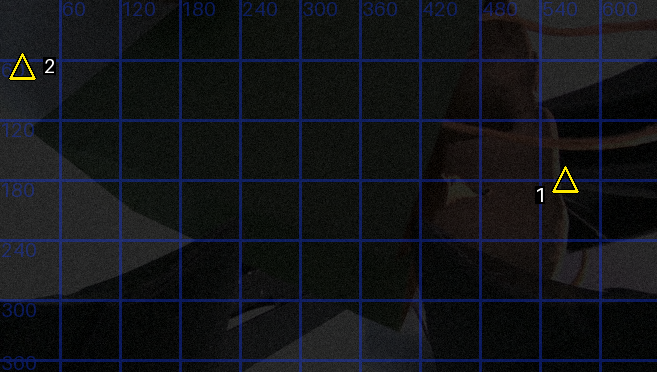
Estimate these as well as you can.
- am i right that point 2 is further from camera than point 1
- Yes
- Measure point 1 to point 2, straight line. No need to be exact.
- 15 inches
